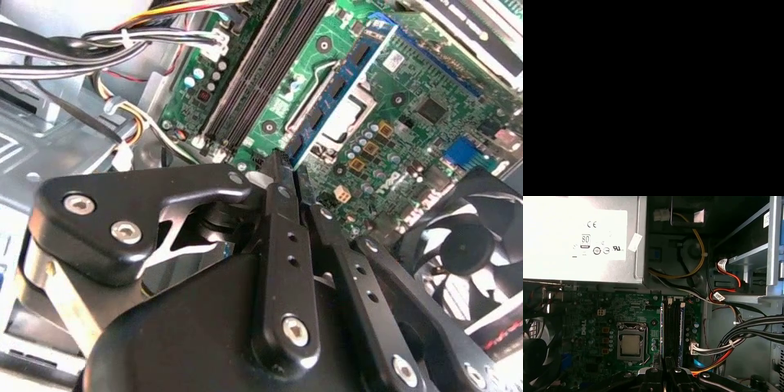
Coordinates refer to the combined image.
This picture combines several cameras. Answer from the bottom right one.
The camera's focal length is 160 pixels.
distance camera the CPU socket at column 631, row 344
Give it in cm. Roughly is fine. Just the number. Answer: 27
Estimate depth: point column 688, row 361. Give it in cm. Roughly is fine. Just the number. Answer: 26
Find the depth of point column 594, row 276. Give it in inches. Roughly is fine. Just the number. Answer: 5
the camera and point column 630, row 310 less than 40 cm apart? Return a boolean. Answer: true
